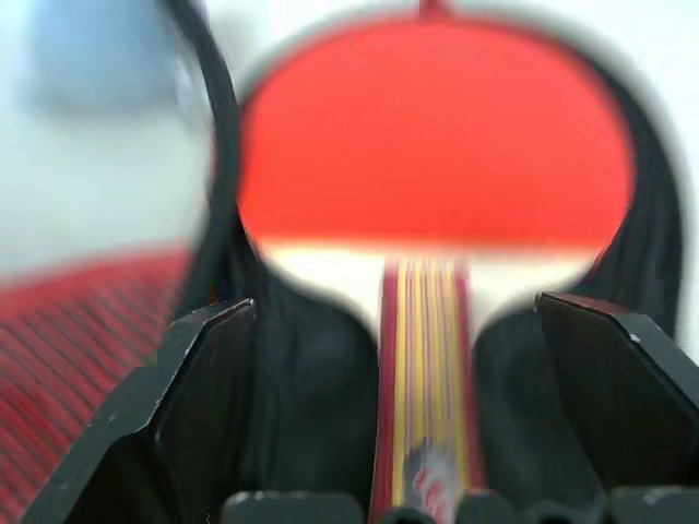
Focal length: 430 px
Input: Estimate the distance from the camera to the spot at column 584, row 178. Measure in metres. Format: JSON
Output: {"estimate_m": 0.158}
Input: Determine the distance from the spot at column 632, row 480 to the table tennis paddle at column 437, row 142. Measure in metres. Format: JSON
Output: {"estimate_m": 0.130}
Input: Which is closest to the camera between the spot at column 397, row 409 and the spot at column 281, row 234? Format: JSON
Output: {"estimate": "spot at column 397, row 409"}
